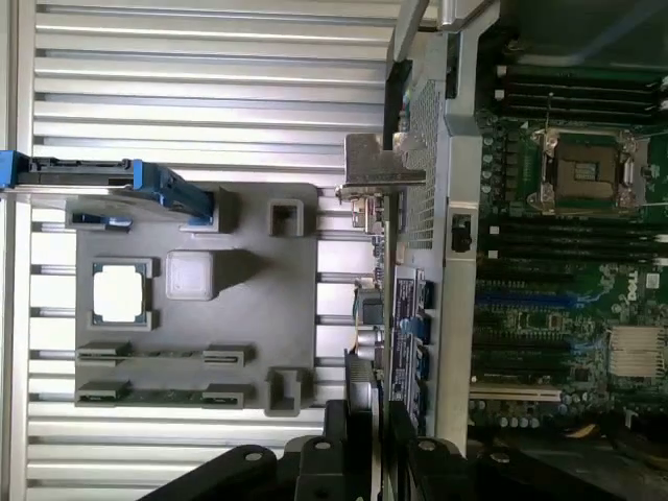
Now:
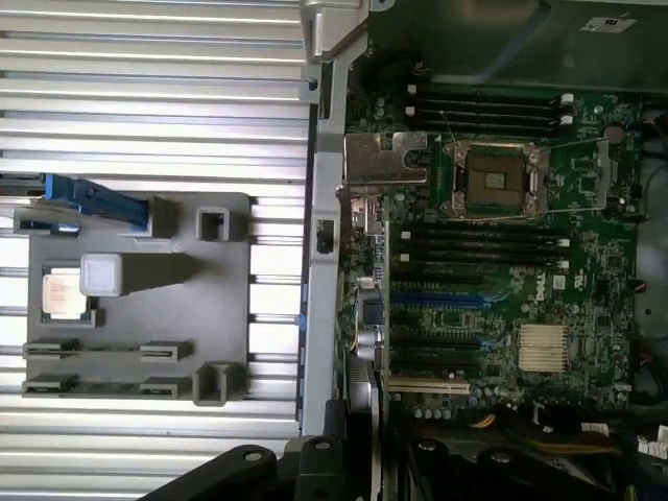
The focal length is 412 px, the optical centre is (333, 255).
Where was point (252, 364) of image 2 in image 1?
[318, 369]
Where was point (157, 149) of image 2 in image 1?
[214, 136]
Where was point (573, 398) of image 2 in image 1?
[665, 404]
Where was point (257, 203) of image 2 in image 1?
[323, 194]
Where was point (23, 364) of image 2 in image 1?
[70, 370]
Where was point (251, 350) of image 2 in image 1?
[317, 354]
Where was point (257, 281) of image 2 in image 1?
[322, 279]
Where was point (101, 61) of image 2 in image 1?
[153, 38]
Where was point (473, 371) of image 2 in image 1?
[560, 375]
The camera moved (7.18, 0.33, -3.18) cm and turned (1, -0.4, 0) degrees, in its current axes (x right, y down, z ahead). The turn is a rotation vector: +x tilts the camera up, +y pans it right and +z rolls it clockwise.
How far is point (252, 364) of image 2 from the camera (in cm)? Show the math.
Same point in image 1: (318, 369)
Lens distortion: small
Without the rotation = (318, 369) rotated by (-1, 0.4, 0) degrees = (321, 377)
Shift in x = 321 - 252 = 69 px
Pixels from centre = 321 - 333 = -12 px
Depth = (focal length * move right - pixels from centre * move ahead) / shift = (412 * 7.18 - (-12) * (-3.18)) / 69 = (2958.16 - 38.16) / 69 = 2920 / 69 = 42.3 cm
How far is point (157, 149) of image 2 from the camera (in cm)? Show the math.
Same point in image 1: (214, 136)
Lens distortion: small
Without the rotation = (214, 136) rotated by (-1, 0.4, 0) degrees = (218, 144)
Shift in x = 218 - 157 = 61 px
Pixels from centre = 218 - 333 = -115 px
Depth = (focal length * move right - pixels from centre * move ahead) / shift = (412 * 7.18 - (-115) * (-3.18)) / 61 = (2958.16 - 365.7) / 61 = 2592.46 / 61 = 42.5 cm
